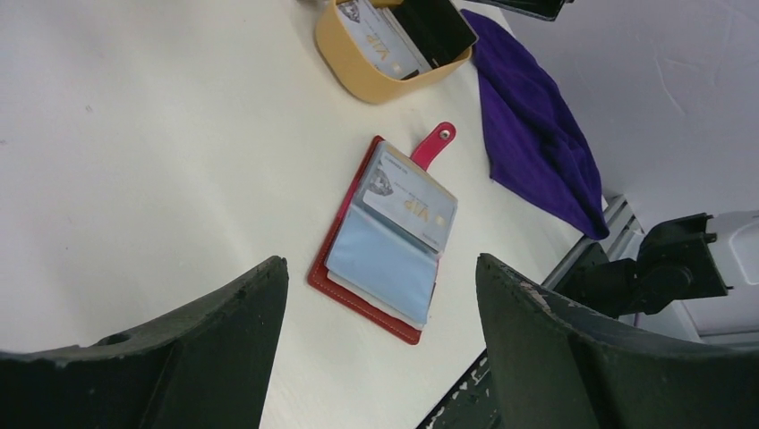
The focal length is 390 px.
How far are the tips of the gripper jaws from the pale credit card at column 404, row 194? 18.3 cm
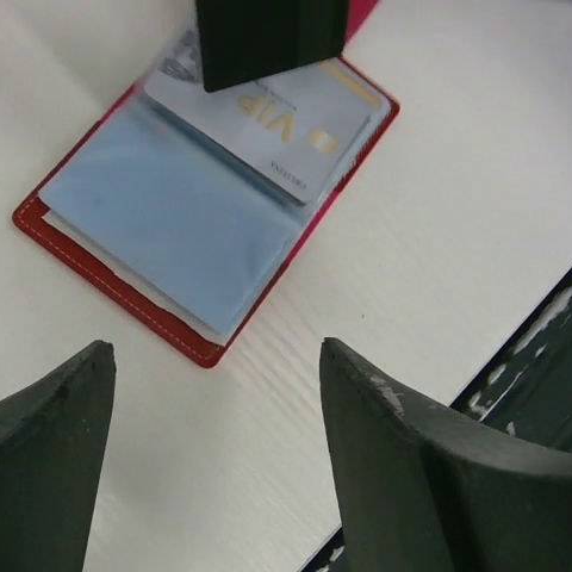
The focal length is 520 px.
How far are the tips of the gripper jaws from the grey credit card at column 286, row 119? 11.9 cm
